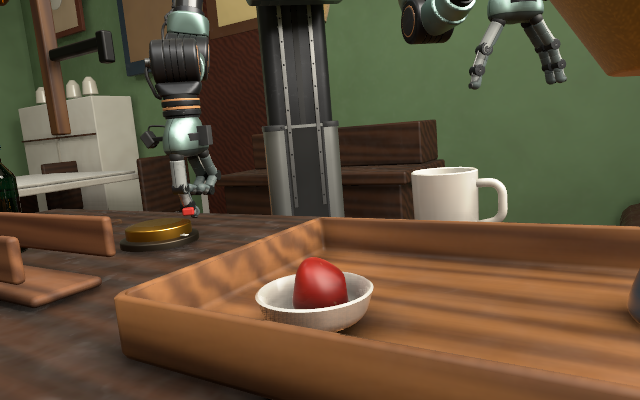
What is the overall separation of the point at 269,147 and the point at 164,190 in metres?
2.15

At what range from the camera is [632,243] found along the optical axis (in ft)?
1.40

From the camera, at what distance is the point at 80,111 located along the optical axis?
3789 millimetres

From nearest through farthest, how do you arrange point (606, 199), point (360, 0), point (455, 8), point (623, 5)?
point (623, 5), point (455, 8), point (606, 199), point (360, 0)

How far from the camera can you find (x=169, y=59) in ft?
2.36

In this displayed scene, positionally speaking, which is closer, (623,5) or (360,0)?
(623,5)

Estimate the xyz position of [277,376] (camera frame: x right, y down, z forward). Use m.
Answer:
(-0.025, 0.102, 0.278)

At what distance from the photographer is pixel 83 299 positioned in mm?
513

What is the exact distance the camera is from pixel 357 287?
385 mm

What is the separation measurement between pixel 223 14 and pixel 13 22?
8.721 feet

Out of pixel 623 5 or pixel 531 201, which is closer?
pixel 623 5

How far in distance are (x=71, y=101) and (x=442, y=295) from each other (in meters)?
4.10

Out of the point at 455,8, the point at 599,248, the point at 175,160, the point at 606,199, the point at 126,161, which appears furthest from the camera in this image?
the point at 126,161

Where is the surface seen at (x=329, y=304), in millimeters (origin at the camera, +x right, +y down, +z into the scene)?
(7, 76, 349)

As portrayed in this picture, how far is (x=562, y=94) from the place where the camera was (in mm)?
2350

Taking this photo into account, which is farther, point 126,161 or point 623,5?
point 126,161

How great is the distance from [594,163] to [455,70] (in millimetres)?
841

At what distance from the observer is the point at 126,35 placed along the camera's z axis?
381.0cm

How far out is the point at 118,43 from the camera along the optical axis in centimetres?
398.7

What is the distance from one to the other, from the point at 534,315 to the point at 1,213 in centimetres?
68.6

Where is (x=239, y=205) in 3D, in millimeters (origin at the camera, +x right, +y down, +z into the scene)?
(-377, 26, 2242)

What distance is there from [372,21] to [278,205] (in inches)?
72.90

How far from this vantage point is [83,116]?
148.79 inches
